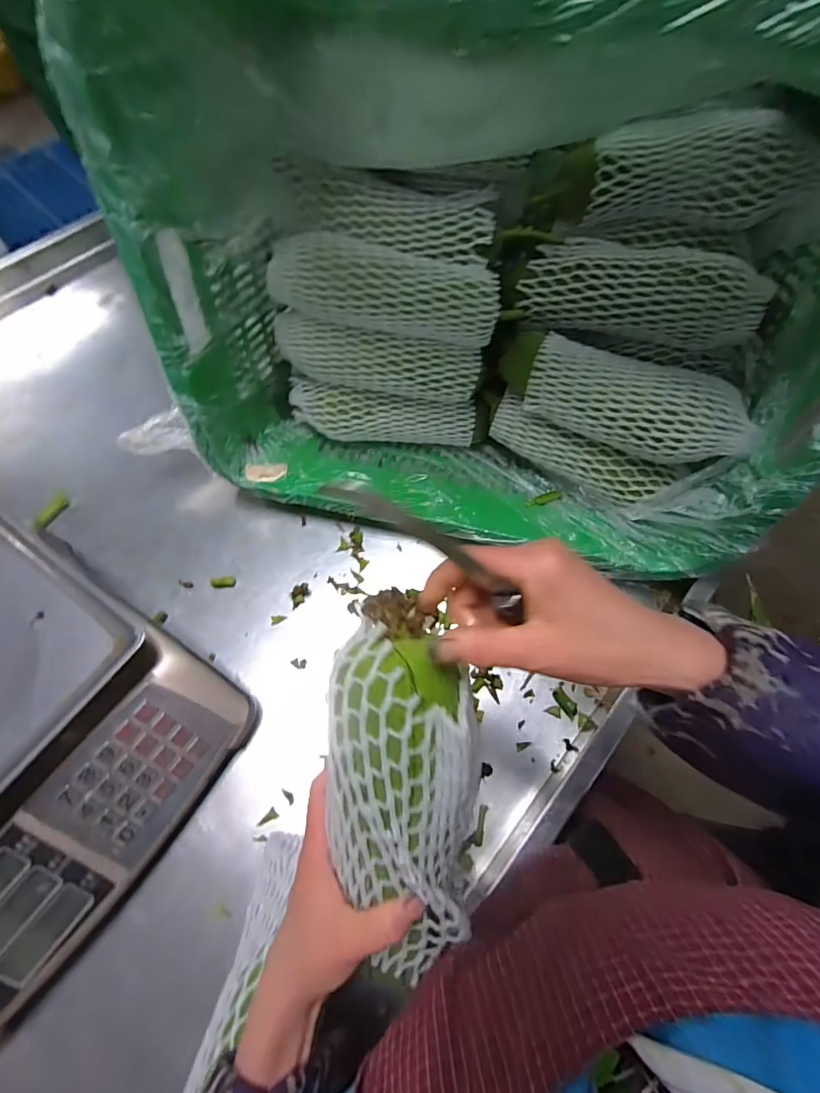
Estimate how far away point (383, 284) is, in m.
0.441
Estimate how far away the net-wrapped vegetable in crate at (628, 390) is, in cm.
47.7
